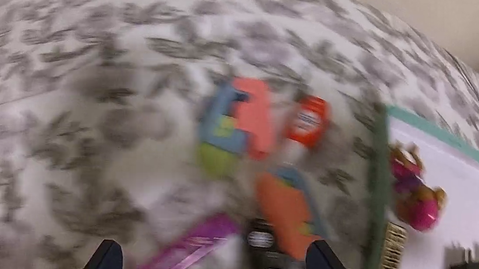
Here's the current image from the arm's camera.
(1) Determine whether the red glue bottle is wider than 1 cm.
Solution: yes
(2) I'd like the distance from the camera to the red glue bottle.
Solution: The range from the camera to the red glue bottle is 21.2 cm.
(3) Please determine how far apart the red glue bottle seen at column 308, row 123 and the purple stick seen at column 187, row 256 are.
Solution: The segment joining the red glue bottle and the purple stick has a length of 14.2 cm.
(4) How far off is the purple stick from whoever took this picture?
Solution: The purple stick sits 18.3 cm from the camera.
